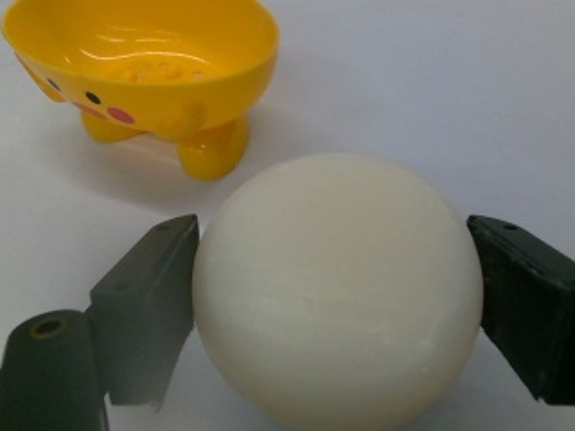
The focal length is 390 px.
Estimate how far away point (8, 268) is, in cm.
15.9
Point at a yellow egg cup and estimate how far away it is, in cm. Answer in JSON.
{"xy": [159, 65], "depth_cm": 18.6}
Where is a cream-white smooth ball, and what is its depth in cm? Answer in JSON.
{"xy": [338, 291], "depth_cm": 7.0}
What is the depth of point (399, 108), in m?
0.194
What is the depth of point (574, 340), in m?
0.065
